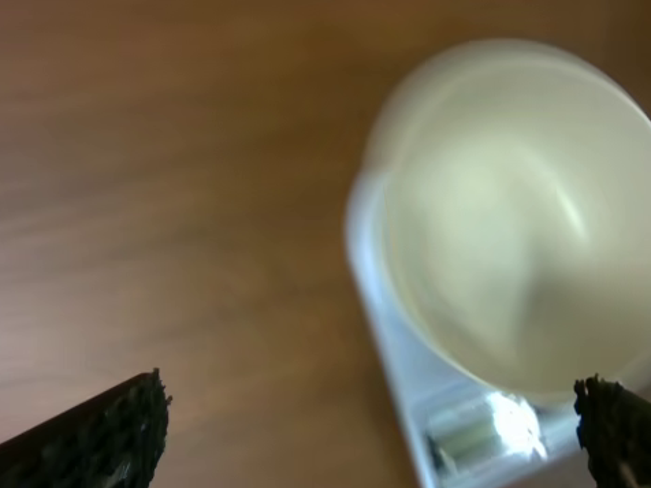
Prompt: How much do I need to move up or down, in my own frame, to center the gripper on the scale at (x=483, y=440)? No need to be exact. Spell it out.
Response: Down by fifteen centimetres

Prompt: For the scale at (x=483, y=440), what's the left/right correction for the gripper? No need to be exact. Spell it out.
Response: Right by six centimetres

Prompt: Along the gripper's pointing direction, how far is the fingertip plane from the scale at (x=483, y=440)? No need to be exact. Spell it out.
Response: Twelve centimetres

